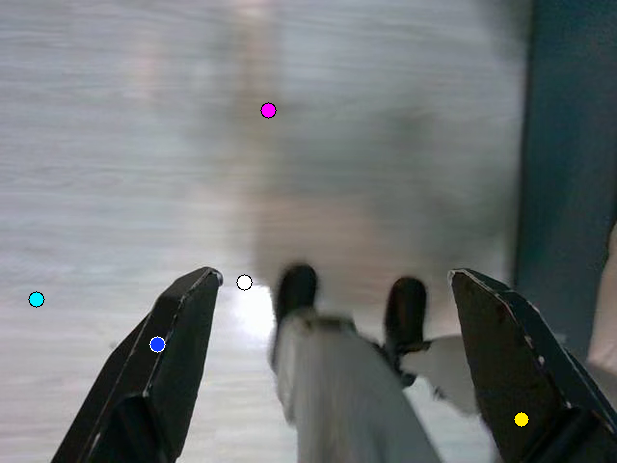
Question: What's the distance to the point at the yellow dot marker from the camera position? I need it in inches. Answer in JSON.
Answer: {"value_in": 3.0}

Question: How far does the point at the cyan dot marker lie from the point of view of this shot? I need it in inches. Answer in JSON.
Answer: {"value_in": 23.0}

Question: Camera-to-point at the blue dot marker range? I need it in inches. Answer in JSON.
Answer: {"value_in": 3.0}

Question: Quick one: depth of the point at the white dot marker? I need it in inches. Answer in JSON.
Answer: {"value_in": 24.6}

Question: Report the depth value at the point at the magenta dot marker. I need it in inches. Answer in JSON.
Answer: {"value_in": 24.6}

